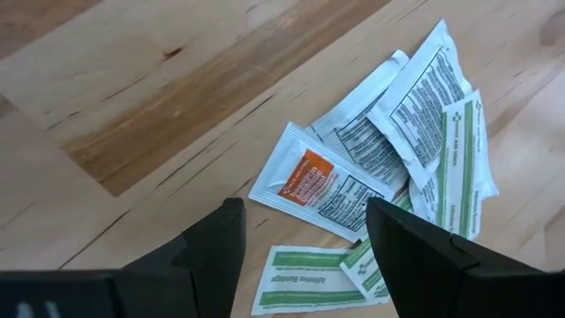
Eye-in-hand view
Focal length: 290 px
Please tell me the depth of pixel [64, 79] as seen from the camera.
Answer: About 0.068 m
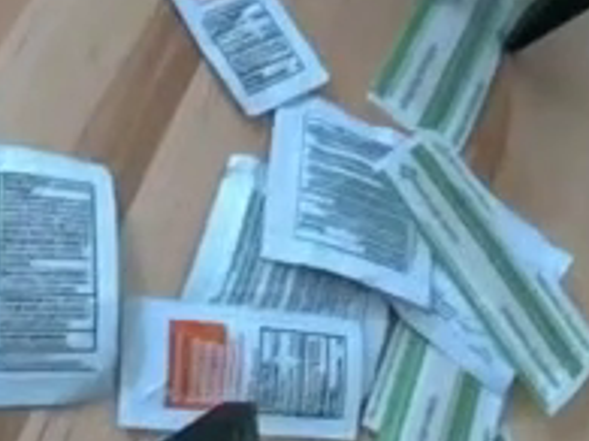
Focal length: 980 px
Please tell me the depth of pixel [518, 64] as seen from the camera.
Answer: About 0.334 m
